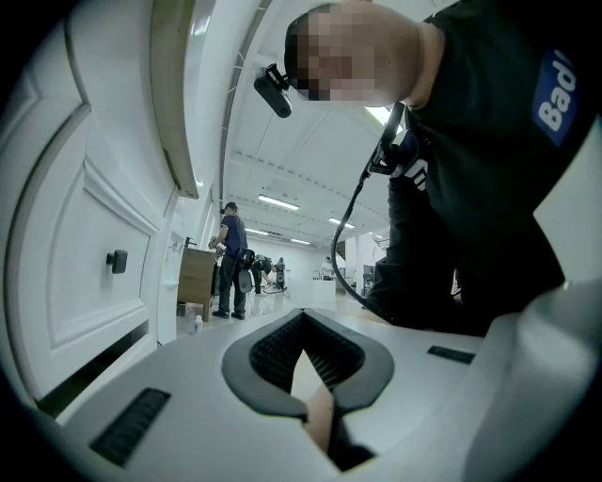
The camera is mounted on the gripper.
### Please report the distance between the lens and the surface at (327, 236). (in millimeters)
roughly 5477 mm

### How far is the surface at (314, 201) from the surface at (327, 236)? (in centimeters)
roughly 178.9 cm

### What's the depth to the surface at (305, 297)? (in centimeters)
roughly 340.2 cm

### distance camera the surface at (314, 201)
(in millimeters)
roughly 4134 mm

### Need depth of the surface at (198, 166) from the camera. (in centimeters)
roughly 143.5 cm

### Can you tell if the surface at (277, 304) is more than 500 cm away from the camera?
no

